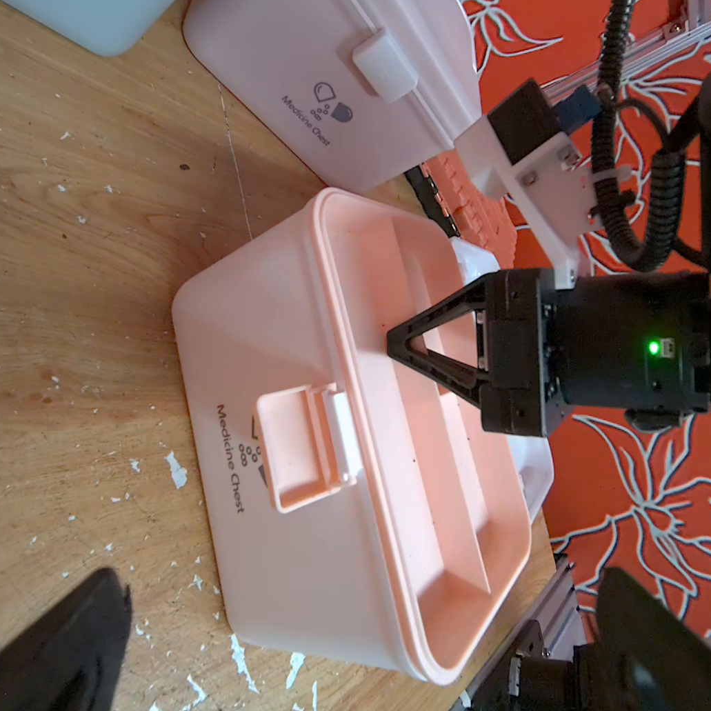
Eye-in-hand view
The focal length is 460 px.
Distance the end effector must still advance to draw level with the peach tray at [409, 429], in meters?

0.160 m forward.

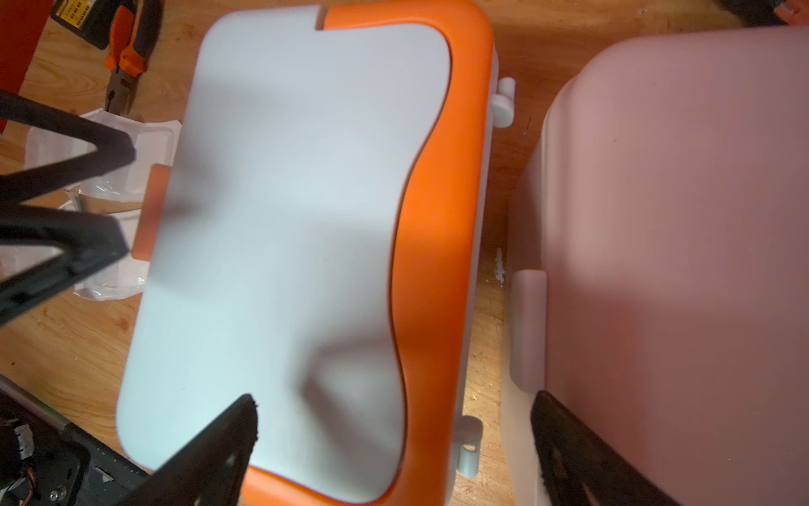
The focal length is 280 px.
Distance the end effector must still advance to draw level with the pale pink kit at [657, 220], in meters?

0.026 m forward.

